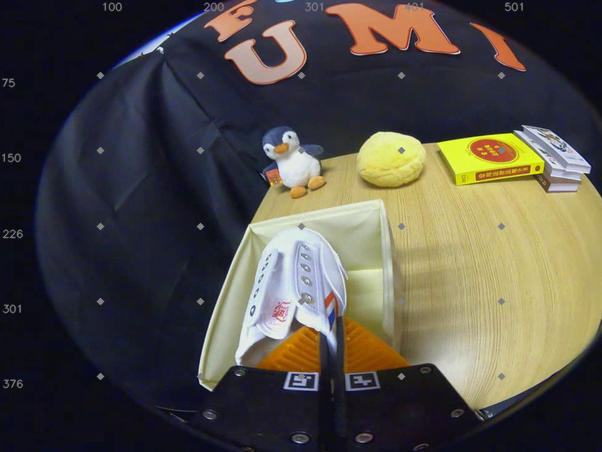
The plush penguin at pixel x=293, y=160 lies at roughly 54.6 cm from the camera.
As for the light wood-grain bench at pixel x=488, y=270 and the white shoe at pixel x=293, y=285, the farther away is the light wood-grain bench.
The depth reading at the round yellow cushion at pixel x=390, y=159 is 39.8 cm.
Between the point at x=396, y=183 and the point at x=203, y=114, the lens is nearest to the point at x=396, y=183.
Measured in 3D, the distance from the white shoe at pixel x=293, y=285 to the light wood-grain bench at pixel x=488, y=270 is 32.4 cm.
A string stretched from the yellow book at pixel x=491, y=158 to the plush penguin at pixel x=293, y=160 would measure 52.2 cm.
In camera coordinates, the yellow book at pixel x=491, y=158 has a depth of 30.4 cm.
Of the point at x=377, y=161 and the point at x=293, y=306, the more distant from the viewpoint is the point at x=377, y=161.
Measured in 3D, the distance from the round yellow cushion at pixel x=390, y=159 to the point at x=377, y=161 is 3.0 cm.
